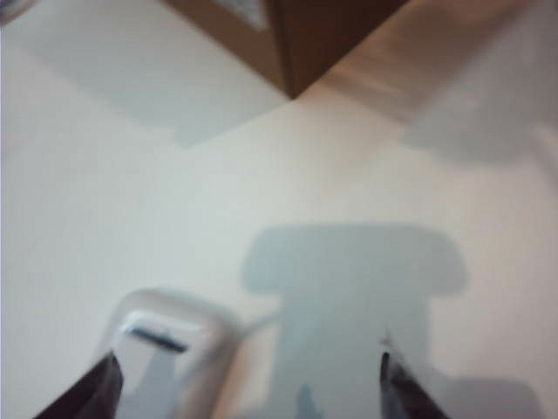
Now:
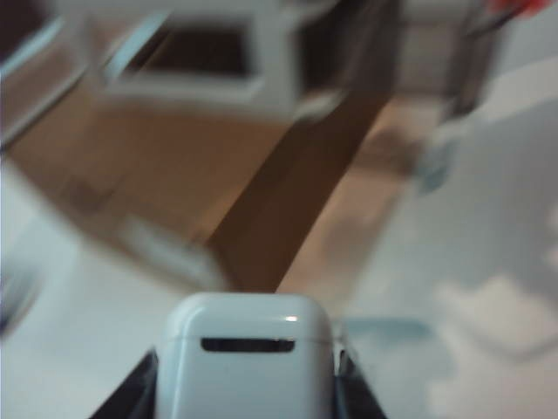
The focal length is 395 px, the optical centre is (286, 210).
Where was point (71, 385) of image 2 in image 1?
[55, 123]
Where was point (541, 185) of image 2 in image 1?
out of view
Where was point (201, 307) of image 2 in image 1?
moved
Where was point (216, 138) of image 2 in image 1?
out of view
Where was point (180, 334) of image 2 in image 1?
moved
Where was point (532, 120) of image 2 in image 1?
out of view
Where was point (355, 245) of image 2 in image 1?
[438, 65]
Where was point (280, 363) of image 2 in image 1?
moved
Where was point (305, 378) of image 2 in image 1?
moved
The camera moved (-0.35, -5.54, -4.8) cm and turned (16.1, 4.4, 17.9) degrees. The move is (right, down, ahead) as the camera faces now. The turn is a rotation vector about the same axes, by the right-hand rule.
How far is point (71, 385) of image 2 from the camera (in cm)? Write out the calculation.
Match in image 1: (55, 123)
Lens distortion: small
Corrected for the turn = (55, 123) rotated by (-16.1, -4.4, -17.9) degrees = (13, 316)
Parallax in y = 316 − 385 = -69 px
Pixels from centre = 316 − 210 = 106 px
Depth = (focal length × move down − pixels from centre × move ahead) / parallax = (395 × (-5.54) − 106 × (-4.8)) / (-69) = (-2188.3 − (-508.8)) / (-69) = -1679.5 / (-69) = 24.3 cm
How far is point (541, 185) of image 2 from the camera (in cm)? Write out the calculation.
Match in image 1: out of view, so can't triangulate
Estimated depth ≈ 26.6 cm
